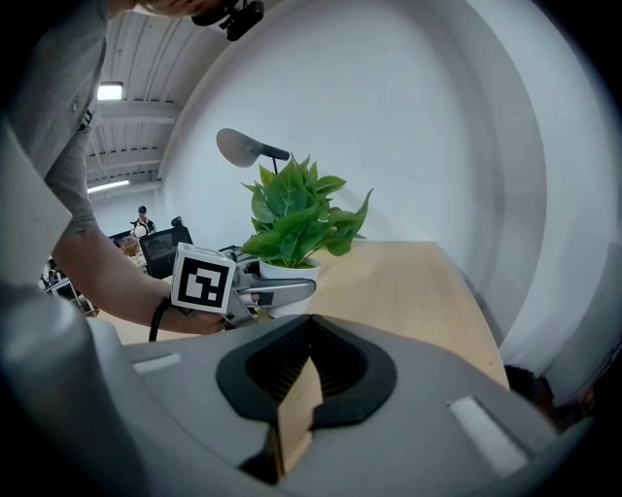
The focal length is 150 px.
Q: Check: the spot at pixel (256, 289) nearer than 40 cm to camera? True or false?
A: true
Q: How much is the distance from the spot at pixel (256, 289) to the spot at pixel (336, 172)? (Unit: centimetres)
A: approx 64.1 cm
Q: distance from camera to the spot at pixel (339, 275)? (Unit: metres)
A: It's 0.379 m away.
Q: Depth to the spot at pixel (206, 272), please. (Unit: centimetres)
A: About 14.0 cm from the camera.
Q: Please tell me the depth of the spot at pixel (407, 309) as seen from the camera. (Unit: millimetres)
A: That's 217 mm.
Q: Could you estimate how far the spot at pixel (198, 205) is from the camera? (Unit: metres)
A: Roughly 1.523 m.
